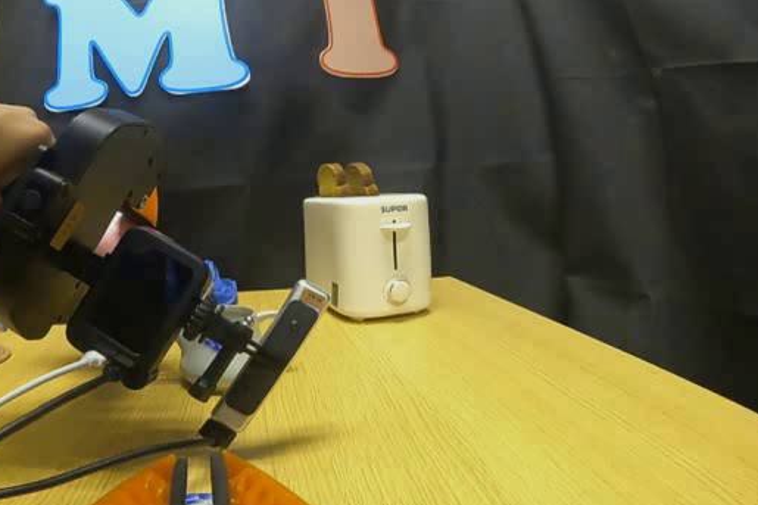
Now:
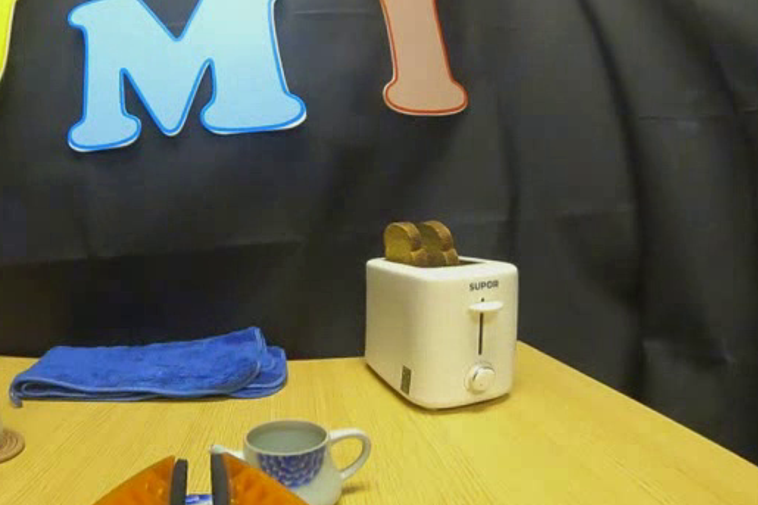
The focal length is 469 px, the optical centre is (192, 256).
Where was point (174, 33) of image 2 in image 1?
[137, 9]
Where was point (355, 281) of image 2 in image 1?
[295, 220]
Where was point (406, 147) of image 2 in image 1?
[342, 105]
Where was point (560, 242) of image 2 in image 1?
[485, 187]
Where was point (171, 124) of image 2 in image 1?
[133, 87]
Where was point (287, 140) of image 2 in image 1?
[235, 99]
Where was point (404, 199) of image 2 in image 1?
[341, 150]
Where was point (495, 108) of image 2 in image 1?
[425, 70]
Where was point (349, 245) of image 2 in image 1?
[290, 187]
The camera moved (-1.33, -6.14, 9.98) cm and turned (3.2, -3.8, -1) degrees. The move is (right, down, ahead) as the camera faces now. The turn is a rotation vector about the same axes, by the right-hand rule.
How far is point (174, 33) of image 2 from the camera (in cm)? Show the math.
Same point in image 1: (137, 9)
Lens distortion: too large to triangulate
Estimated depth ~ 65.3 cm
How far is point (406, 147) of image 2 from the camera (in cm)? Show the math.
Same point in image 1: (342, 105)
Lens distortion: too large to triangulate
Estimated depth ~ 62.7 cm
